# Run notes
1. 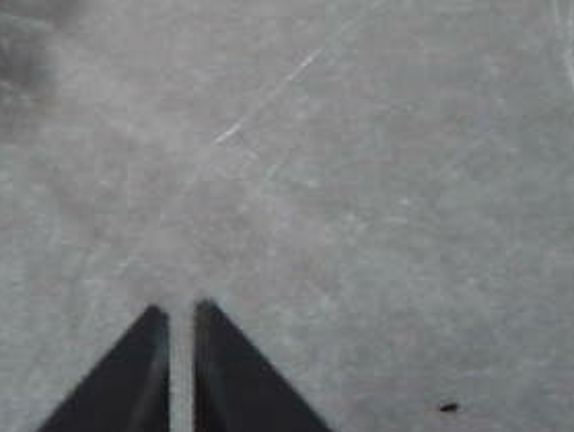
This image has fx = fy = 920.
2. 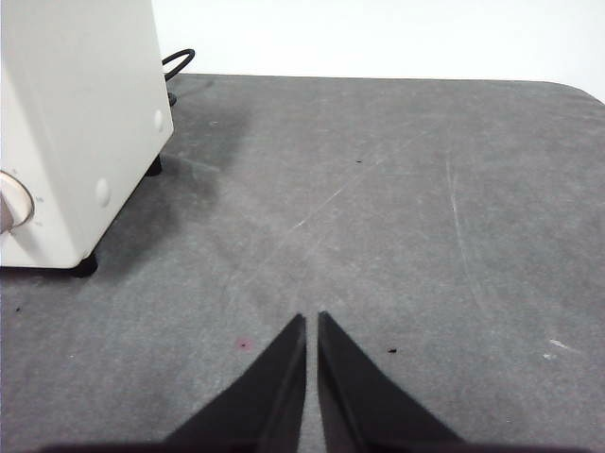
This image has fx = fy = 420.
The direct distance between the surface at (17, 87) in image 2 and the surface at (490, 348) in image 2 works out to 28 cm.
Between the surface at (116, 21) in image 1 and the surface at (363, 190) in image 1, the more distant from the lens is the surface at (116, 21) in image 1.
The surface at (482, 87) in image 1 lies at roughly 37 cm from the camera.
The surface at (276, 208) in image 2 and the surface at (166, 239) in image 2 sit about 9 cm from each other.
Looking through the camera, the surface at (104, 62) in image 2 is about 28 cm away.
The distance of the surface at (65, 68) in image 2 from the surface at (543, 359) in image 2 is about 32 cm.
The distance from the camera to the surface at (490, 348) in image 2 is 25 cm.
